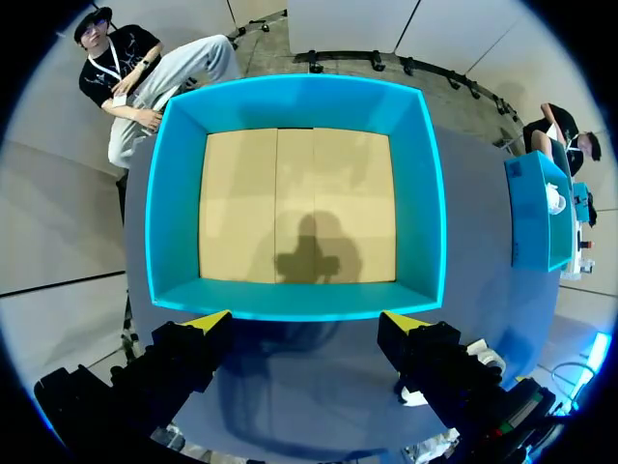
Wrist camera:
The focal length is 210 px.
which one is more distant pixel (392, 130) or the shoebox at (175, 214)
Pixel (392, 130) lies farther out.
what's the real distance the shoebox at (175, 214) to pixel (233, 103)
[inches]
They're about 7.5 in apart.
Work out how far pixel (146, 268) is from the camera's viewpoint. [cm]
34.0 cm from the camera.
